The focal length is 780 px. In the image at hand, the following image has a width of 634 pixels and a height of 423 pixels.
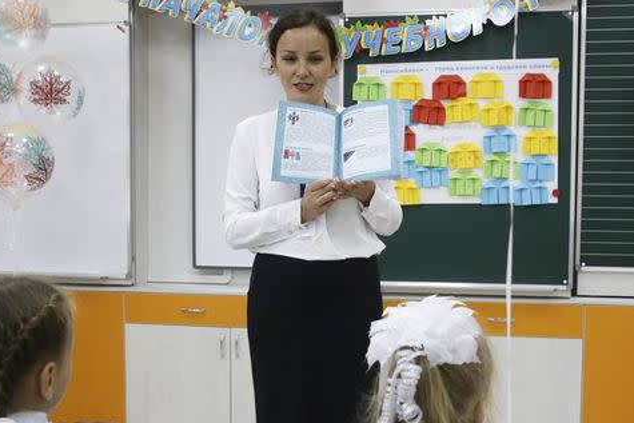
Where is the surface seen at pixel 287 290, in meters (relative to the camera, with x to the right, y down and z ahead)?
(-0.07, 0.20, 1.97)

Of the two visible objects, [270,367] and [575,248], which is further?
[575,248]

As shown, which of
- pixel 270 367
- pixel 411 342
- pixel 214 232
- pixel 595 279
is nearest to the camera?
pixel 411 342

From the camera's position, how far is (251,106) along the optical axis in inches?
161

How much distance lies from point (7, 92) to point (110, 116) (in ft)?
1.70

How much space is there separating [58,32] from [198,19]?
0.79m

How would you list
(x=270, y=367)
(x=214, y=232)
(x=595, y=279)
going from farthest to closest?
(x=214, y=232) → (x=595, y=279) → (x=270, y=367)

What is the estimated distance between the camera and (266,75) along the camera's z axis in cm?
405

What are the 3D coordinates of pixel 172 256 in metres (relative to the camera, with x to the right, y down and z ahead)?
(-0.78, 0.25, 4.23)

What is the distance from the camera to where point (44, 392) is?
3.87ft

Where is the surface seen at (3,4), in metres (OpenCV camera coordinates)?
(-1.36, -0.90, 3.50)

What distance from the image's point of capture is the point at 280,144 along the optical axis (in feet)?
6.31

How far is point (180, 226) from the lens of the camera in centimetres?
421

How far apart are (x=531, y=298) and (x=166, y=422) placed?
1.90m

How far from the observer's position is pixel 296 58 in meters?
1.99

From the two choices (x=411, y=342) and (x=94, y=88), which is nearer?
(x=411, y=342)

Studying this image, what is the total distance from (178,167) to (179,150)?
9cm

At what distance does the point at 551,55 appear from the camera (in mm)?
3508

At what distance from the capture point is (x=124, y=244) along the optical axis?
397cm

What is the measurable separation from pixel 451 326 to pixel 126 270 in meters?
2.98

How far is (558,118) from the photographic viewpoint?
3.50 metres

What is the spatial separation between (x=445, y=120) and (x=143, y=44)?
1.65m

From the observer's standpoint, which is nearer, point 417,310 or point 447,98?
point 417,310
